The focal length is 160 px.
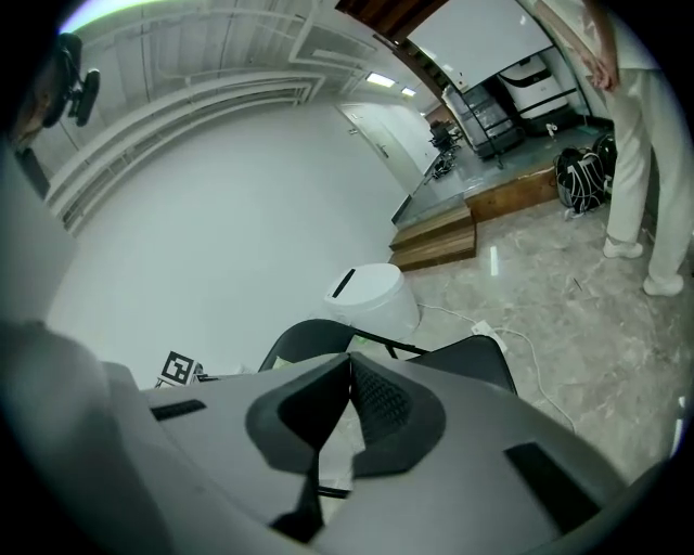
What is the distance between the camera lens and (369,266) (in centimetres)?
125.3

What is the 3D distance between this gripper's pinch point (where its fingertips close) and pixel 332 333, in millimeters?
395

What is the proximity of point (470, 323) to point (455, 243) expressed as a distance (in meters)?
0.782

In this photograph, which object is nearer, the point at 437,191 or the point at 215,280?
the point at 215,280

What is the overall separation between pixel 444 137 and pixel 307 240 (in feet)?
18.002

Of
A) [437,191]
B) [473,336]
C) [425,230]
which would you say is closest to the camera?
[473,336]

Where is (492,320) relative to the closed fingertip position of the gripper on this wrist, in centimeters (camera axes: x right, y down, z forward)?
(82.1, 21.3, 61.6)

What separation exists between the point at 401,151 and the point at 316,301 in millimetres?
3580

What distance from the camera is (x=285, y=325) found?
1.264m

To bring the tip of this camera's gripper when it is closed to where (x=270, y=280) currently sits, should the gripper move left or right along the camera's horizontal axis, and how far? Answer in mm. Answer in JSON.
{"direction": "left", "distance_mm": 618}

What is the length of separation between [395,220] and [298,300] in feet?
5.783

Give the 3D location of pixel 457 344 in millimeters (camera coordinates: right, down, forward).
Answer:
(352, 229, 445)

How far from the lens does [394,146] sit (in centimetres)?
284.9

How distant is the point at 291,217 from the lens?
4.767 ft

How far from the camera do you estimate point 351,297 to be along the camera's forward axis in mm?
1070

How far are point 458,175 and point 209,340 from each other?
3.434 metres

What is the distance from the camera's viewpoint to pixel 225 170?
1.161 m

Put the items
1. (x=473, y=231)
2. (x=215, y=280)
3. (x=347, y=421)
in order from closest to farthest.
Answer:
1. (x=347, y=421)
2. (x=215, y=280)
3. (x=473, y=231)

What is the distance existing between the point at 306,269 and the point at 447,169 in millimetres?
3069

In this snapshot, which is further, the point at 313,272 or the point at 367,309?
the point at 313,272

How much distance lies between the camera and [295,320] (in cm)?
131.5

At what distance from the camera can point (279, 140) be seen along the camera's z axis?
150.7cm

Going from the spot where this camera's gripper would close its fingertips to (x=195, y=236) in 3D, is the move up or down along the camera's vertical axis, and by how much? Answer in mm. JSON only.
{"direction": "up", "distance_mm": 332}

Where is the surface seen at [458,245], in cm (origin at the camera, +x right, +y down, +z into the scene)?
(96.8, -23.9, 126.7)

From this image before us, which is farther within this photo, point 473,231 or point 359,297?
point 473,231

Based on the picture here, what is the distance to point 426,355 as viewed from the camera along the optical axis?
0.501 meters

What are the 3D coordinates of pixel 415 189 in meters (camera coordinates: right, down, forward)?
(1.347, -1.647, 2.888)
